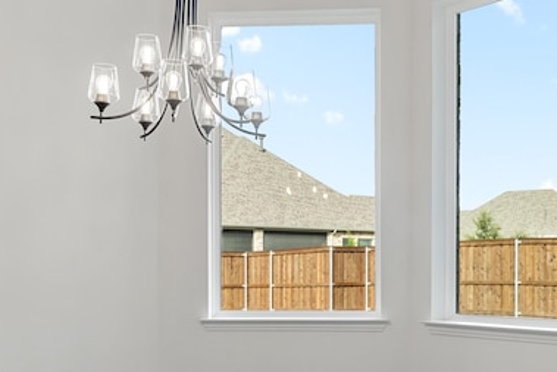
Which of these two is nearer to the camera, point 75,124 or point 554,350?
point 554,350

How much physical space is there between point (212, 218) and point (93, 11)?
5.25ft

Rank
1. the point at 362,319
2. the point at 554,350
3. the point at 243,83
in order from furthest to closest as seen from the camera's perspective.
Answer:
the point at 362,319
the point at 554,350
the point at 243,83

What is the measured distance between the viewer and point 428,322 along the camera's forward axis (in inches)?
218

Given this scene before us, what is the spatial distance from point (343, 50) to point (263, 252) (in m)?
1.51

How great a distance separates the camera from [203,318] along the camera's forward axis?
19.4 feet

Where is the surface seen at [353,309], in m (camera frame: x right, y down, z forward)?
(0.52, 0.85, 5.87)

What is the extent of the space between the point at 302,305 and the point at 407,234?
0.89 m

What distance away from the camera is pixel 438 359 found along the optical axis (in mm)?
5495

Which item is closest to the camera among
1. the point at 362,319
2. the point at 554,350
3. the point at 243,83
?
the point at 243,83

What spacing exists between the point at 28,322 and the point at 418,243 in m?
2.57

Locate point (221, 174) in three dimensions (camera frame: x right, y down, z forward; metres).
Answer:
(-0.40, -0.08, 6.05)

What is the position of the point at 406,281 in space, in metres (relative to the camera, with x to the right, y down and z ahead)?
(0.86, 0.65, 5.72)

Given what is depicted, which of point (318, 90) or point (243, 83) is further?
point (318, 90)

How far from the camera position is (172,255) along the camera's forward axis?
601 cm

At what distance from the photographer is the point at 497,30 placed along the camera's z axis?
5.47m

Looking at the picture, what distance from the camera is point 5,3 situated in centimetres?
556

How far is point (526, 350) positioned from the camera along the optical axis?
16.3 feet

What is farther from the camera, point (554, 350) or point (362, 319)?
point (362, 319)

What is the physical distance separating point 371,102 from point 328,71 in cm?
37

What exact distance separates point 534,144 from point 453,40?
940 mm

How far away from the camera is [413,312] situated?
5679 millimetres

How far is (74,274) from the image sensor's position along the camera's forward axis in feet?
18.8
